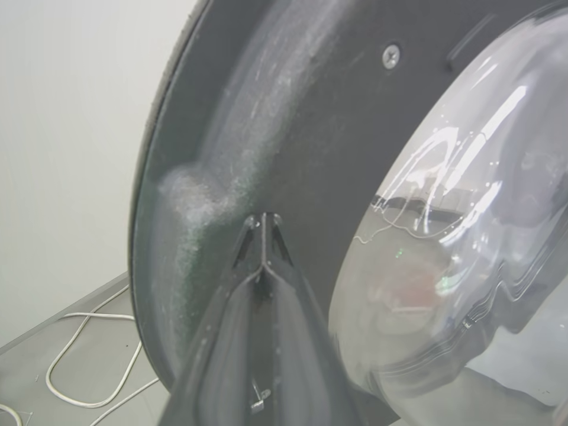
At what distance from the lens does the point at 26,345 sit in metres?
0.651

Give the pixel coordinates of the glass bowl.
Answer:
(484, 207)

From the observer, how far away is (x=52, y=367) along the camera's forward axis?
0.617 metres

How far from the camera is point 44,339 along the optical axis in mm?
669

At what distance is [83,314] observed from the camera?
0.719 m

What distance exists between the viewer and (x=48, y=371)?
608 mm

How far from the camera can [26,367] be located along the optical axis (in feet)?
2.019

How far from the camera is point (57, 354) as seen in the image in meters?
0.642
